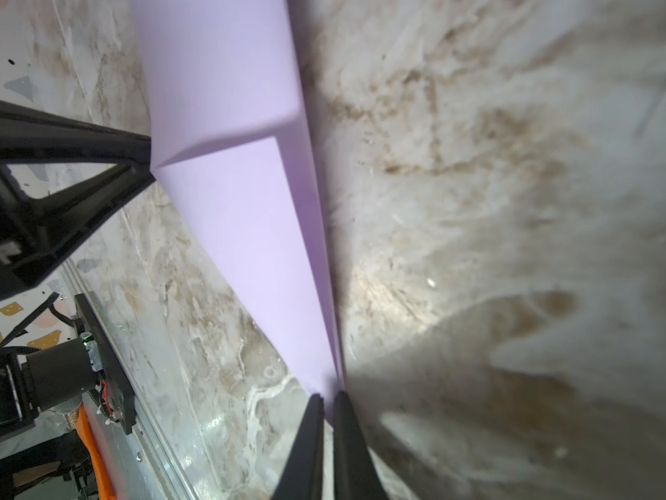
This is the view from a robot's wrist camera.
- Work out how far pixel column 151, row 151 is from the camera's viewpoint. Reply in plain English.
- Looking through the camera, pixel column 151, row 151 is about 5.5 in away.
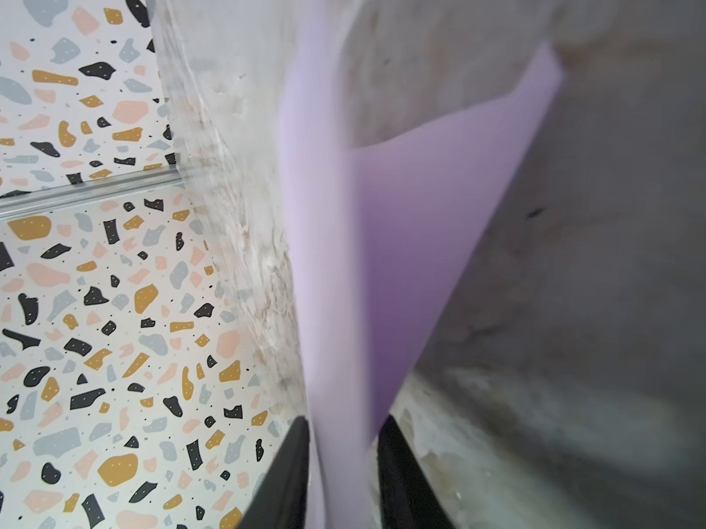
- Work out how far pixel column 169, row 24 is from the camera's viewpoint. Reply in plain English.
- Looking through the camera, pixel column 169, row 24 is about 10.9 in away.
